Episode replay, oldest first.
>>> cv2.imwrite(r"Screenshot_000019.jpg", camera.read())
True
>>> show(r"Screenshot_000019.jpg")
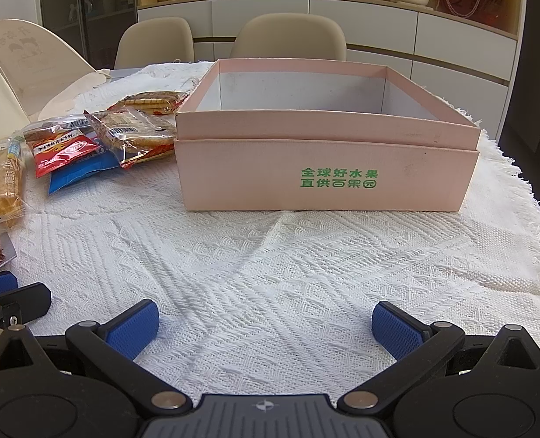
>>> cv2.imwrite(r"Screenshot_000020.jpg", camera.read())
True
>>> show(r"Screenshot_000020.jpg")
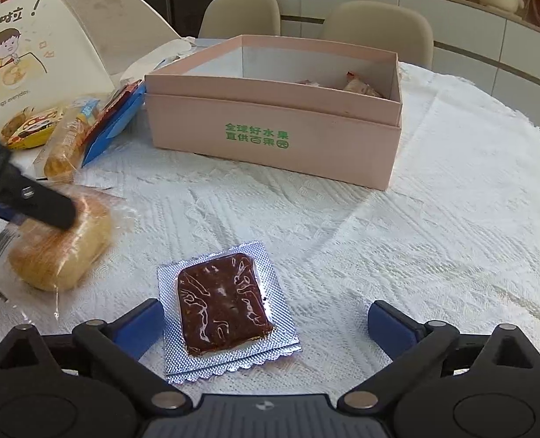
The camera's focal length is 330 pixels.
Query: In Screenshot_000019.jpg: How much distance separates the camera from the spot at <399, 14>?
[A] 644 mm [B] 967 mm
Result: [B]
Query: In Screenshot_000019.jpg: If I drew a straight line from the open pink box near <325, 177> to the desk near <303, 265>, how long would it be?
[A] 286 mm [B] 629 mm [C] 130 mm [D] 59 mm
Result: [D]
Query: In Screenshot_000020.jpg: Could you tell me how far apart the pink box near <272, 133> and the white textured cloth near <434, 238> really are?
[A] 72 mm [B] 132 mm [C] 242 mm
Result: [B]
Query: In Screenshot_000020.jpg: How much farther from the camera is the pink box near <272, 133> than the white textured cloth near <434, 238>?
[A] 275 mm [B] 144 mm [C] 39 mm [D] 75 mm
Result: [C]
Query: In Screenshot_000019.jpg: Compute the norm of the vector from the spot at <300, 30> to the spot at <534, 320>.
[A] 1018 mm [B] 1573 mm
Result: [A]
